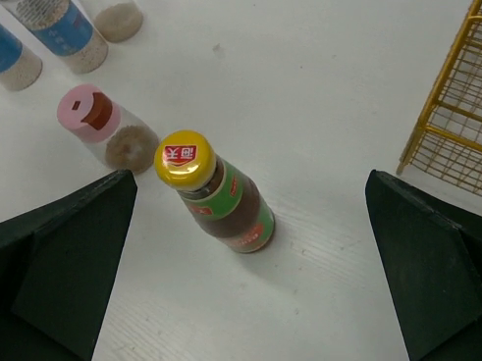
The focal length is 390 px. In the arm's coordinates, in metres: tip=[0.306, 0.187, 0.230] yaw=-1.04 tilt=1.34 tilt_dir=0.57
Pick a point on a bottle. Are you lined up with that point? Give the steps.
Bottle: at (222, 196)
Where the gripper would land if lowered straight down: (297, 262)
Error right in the picture ~ -0.035 m
Error up in the picture ~ 0.023 m
Picture right, in the arm's axes = (cos(yaw), sin(yaw)) = (cos(-1.04), sin(-1.04)) = (0.506, -0.862)
Picture up, in the arm's axes = (-sin(yaw), cos(yaw)) = (0.862, 0.506)
Move = error right * picture right + error up * picture up = -0.035 * (0.506, -0.862) + 0.023 * (0.862, 0.506) = (0.002, 0.042) m
Target = tip + move = (0.306, 0.187) + (0.002, 0.042) = (0.308, 0.229) m
Distance to move = sqrt(0.002**2 + 0.042**2) = 0.042 m
Lined up (within 0.02 m)? 0.042 >= 0.02, so no
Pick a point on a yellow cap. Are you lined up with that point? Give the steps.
Yellow cap: at (185, 160)
Where the gripper would land if lowered straight down: (297, 262)
Error right in the picture ~ -0.046 m
Error up in the picture ~ 0.032 m
Picture right, in the arm's axes = (cos(yaw), sin(yaw)) = (cos(-1.04), sin(-1.04)) = (0.506, -0.862)
Picture up, in the arm's axes = (-sin(yaw), cos(yaw)) = (0.862, 0.506)
Move = error right * picture right + error up * picture up = -0.046 * (0.506, -0.862) + 0.032 * (0.862, 0.506) = (0.004, 0.056) m
Target = tip + move = (0.306, 0.187) + (0.004, 0.056) = (0.310, 0.243) m
Distance to move = sqrt(0.004**2 + 0.056**2) = 0.056 m
Lined up (within 0.02 m)? 0.056 >= 0.02, so no
